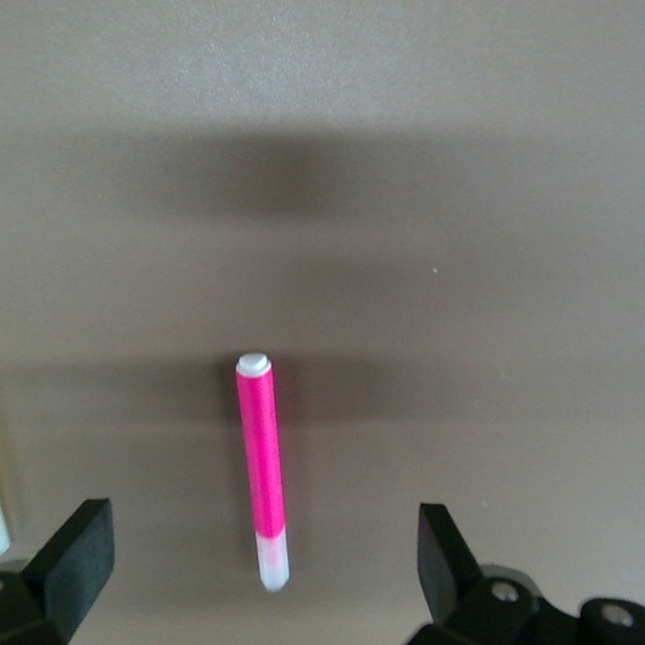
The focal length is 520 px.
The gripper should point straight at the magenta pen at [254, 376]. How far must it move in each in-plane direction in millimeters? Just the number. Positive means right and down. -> (-10, -29)
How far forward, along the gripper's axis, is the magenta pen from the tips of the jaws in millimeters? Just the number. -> 68
